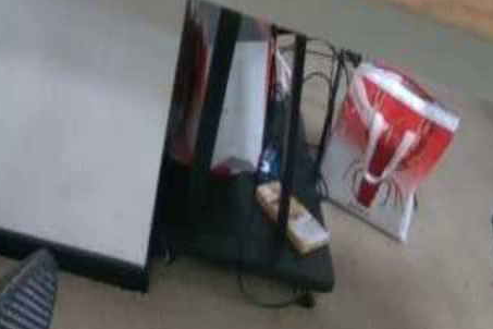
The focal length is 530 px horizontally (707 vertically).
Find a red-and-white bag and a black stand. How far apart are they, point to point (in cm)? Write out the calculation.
Red-and-white bag: at (392, 133), depth ≈ 136.8 cm
Black stand: at (211, 217), depth ≈ 117.1 cm
Gap in the image plane ≈ 48.8 cm
Depth gap = 136.8 - 117.1 = 19.7 cm
Total distance = √(gap in the image plane² + depth gap²) = √(48.8² + 19.7²) = 52.6 cm
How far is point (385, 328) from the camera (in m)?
1.210
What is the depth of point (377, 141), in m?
1.380
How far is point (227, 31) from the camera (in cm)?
95.9
